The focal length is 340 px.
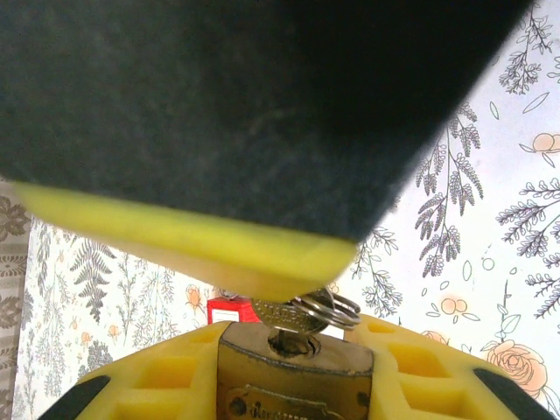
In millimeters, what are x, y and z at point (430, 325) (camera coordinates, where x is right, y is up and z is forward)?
(86, -67, 199)

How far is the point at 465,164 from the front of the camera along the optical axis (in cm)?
19.4

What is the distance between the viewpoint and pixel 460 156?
19.6cm

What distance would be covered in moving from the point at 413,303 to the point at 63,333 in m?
0.430

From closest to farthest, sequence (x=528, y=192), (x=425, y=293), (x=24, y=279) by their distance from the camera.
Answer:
1. (x=528, y=192)
2. (x=425, y=293)
3. (x=24, y=279)

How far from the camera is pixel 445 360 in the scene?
0.066 metres

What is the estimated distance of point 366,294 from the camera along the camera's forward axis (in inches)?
8.71

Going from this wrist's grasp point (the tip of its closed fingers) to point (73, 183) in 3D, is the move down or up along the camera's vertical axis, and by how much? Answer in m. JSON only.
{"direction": "up", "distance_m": 0.037}

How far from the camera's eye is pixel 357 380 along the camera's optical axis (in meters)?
0.061

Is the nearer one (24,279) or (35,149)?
(35,149)

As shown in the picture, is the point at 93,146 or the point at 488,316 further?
the point at 488,316

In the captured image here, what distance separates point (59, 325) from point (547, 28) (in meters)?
0.549

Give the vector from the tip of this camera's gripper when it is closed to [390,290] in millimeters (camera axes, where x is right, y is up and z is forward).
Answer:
(66, -15, 119)

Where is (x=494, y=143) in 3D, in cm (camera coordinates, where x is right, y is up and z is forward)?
(11.7, 3.7, 18.7)

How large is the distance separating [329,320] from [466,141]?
169mm

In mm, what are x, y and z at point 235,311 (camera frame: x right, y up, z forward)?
(-35, -74, 250)

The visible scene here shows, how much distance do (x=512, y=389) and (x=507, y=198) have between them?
153 millimetres

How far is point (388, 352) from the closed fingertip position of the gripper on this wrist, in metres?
0.031

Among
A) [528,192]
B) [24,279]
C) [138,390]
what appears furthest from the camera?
[24,279]

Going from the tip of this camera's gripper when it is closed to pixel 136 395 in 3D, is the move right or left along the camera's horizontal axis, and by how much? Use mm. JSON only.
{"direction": "left", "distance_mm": 27}

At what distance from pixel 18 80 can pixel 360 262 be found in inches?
8.39

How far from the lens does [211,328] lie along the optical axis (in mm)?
85

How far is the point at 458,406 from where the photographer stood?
0.178 feet

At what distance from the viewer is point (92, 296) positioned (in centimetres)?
39.4

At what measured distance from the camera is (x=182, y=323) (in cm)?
31.0

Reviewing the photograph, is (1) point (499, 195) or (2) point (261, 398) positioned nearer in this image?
(2) point (261, 398)

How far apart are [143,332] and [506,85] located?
0.361 metres
